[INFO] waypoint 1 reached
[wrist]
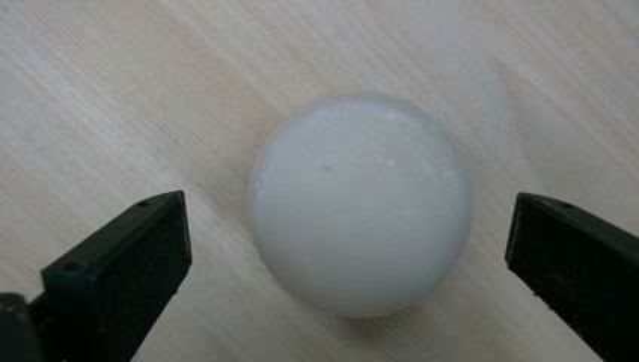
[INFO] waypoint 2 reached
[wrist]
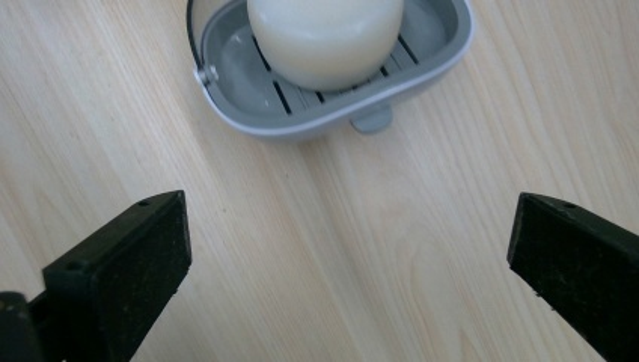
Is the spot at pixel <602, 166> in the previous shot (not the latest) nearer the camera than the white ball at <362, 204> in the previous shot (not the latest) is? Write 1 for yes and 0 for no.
0
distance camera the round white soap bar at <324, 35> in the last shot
13.9 cm
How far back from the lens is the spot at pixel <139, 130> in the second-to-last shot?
12.2 cm
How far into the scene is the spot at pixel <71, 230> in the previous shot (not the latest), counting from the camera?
12.4 cm
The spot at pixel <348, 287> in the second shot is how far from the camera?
20.9 cm
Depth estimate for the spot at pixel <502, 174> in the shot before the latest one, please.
12.3 cm
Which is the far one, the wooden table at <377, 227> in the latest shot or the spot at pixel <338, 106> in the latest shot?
the wooden table at <377, 227> in the latest shot
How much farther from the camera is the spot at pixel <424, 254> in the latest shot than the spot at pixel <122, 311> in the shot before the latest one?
15.3 cm
